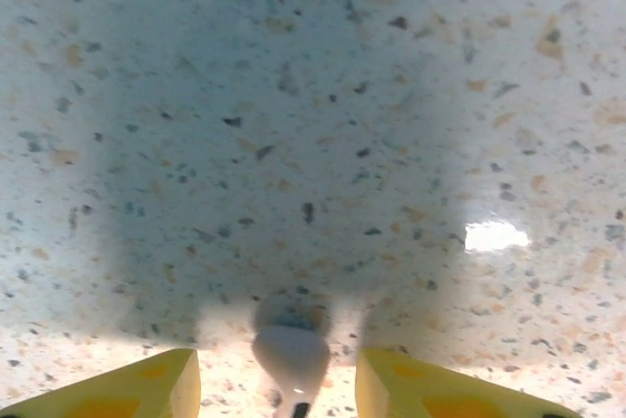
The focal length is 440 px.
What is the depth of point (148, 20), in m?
0.071
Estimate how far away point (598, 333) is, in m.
0.088
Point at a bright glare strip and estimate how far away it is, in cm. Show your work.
Location: (483, 236)
Opposite edges: (465, 236), (527, 236)
Size in pixels = 527 − 465 = 62 px
Physical size ≈ 1.1 cm
Depth = focal length × physical size ÷ size in pixels = 440 × 1.1 ÷ 62 = 7.8 cm
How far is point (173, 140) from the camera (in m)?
0.079
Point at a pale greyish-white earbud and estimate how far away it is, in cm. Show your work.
Location: (295, 354)
Opposite edges: (284, 327), (308, 412)
Size in pixels = √((308 − 284)² + (412 − 327)²) = 88 px
Physical size ≈ 1.7 cm
Depth = focal length × physical size ÷ size in pixels = 440 × 1.7 ÷ 88 = 8.5 cm
